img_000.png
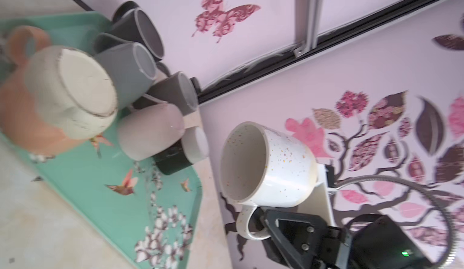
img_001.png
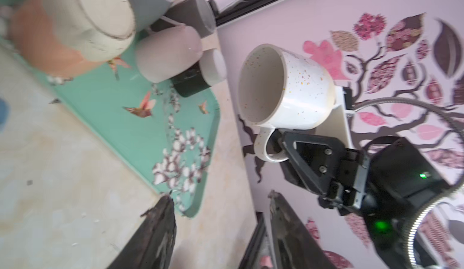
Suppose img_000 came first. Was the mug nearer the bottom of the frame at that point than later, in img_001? yes
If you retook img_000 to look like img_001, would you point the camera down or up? down
